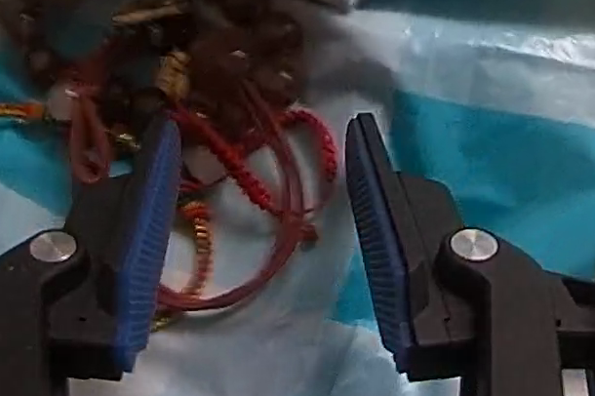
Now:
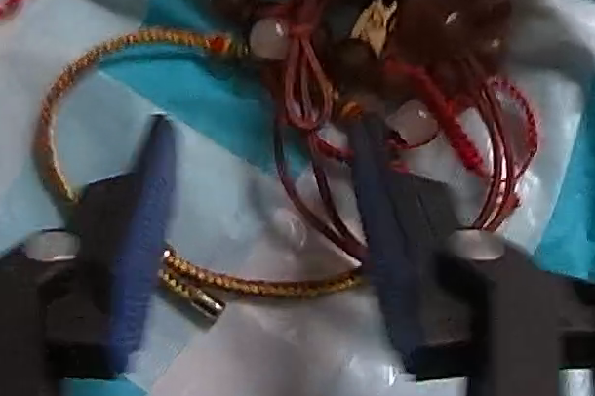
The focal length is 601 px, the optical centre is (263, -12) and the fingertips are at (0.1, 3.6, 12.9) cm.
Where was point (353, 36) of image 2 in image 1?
[152, 85]
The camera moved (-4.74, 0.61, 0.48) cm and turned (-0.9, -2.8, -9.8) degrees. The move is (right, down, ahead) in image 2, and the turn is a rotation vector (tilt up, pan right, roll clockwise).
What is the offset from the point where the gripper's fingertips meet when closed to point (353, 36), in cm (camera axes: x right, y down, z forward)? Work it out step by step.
Match in image 1: (152, 85)
Lens distortion: small
With the camera's turn undone = (152, 85) rotated by (0.9, 2.8, 9.8) degrees = (168, 57)
Parallax in x = 168 - 353 = -185 px
Pixels from centre = 168 - 263 = -95 px
Depth = (focal length × move right - pixels from centre × move ahead) / parallax = (601 × (-4.74) - (-95) × 0.48) / (-185) = (-2848.74 - (-45.6)) / (-185) = -2803.14 / (-185) = 15.2 cm
Right of the camera = (x - centre x) × depth / focal length = (353 - 263) × 15.2 / 601 = 2.3 cm
Down from the camera = (y - centre y) × depth / focal length = (36 - (-12)) × 15.2 / 601 = 1.2 cm
Offset = (right, down, depth) - fingertips = (2.3, 1.2, 15.2) - (0.1, 3.6, 12.9) = (2.2, -2.4, 2.3) cm
Would closing now pinch that exact spot? no
